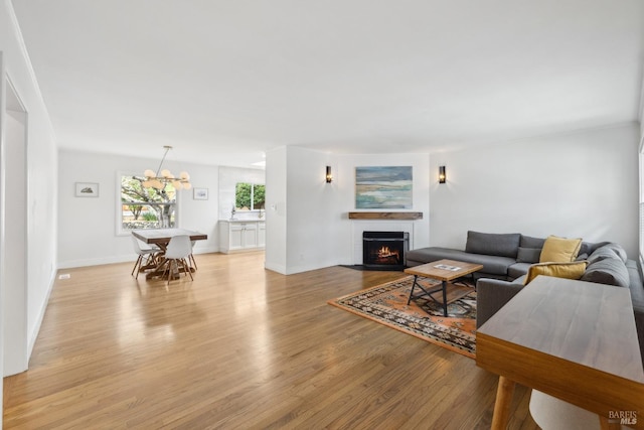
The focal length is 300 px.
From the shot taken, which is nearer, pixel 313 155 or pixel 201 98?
pixel 201 98

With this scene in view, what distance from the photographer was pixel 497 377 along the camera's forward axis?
2254mm

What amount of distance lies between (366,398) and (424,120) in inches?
129

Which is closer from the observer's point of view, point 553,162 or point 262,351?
point 262,351

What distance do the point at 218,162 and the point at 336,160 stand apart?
317cm

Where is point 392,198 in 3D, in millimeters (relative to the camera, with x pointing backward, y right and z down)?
(-6199, 1483, -337)

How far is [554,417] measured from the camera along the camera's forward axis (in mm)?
1025

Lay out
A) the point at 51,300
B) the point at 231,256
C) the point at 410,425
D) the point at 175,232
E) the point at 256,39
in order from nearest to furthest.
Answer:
the point at 410,425
the point at 256,39
the point at 51,300
the point at 175,232
the point at 231,256

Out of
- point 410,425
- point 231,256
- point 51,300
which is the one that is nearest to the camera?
point 410,425

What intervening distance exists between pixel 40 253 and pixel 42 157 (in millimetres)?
1097

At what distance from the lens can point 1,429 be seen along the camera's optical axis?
64.1 inches

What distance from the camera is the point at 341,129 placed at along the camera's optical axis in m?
4.30

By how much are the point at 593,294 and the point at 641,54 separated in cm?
212

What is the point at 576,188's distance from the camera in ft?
14.6

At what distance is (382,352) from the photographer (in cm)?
254

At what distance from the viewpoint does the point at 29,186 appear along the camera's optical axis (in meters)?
2.51

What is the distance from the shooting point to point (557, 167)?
15.1ft

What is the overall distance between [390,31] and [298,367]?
8.18 ft

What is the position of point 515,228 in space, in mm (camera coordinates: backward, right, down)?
(-5070, 3312, 224)

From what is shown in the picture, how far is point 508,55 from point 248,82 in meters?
2.14

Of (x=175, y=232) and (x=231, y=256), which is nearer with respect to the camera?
(x=175, y=232)

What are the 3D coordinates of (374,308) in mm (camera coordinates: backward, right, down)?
(-3584, 639, 1131)

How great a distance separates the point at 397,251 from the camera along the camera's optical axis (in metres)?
5.95
